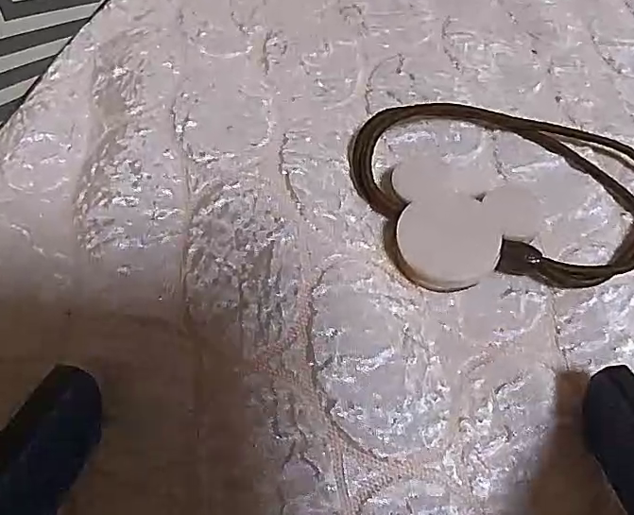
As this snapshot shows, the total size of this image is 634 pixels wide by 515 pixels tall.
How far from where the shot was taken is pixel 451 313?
0.122 meters

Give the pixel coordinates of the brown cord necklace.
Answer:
(496, 204)

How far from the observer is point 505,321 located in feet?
0.395

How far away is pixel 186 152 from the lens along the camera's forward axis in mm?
147

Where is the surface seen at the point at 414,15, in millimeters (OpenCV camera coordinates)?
(31, -78, 176)

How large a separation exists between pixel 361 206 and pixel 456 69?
58 millimetres

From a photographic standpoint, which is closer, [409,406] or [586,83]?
[409,406]

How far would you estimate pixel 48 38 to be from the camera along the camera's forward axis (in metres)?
0.160

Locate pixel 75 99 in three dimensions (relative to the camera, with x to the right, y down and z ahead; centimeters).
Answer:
(-7.3, -4.6, 16.0)

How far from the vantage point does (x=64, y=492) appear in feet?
0.307

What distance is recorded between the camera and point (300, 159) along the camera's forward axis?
0.145 meters

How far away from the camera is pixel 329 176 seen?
0.465 feet

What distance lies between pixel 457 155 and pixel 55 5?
5.12 inches

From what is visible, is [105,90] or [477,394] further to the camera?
[105,90]

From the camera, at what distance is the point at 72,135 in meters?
0.152

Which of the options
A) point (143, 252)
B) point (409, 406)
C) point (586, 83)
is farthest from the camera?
point (586, 83)
